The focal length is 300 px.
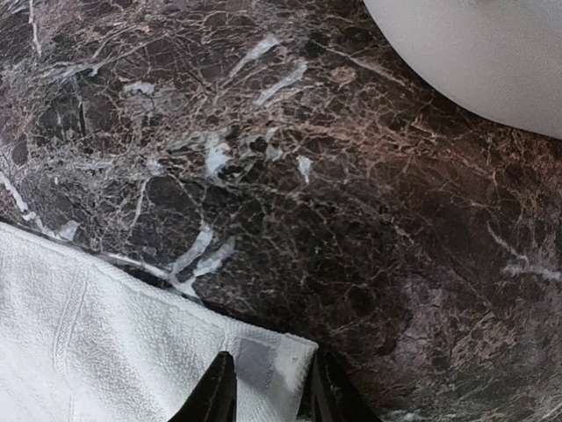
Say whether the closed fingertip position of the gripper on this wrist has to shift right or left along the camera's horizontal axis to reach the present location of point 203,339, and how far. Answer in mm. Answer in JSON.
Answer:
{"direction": "left", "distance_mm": 25}

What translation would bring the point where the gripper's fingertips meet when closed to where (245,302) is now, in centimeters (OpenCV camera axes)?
(-1.0, -2.1, 0.6)

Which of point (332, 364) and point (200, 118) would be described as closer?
point (332, 364)

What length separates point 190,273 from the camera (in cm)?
10.2

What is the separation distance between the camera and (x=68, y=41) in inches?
4.54

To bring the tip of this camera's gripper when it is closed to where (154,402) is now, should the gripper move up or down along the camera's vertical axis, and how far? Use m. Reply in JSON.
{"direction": "down", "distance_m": 0.024}

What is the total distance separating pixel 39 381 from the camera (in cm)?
10.8

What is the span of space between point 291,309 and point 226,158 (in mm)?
55

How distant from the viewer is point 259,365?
0.313ft

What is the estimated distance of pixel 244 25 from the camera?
0.335ft

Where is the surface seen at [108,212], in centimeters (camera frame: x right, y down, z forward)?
(-6.5, 0.0, 10.7)

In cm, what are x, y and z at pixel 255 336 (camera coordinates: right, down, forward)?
(-0.6, 4.3, 9.7)

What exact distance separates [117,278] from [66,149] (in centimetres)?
6.3

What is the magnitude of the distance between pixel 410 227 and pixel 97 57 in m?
0.15

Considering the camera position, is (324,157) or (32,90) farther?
(32,90)

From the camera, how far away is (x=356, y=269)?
0.10 meters

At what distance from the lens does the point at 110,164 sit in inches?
4.25

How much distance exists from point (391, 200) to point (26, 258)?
162mm

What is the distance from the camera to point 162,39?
0.11 meters

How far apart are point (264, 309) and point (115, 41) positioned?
0.432ft

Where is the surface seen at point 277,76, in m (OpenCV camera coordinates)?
(0.002, -0.048, 0.100)

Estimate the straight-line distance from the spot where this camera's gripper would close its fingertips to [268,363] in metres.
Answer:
0.003

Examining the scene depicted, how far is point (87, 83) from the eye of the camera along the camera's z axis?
0.366ft

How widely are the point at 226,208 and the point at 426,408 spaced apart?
0.11 metres
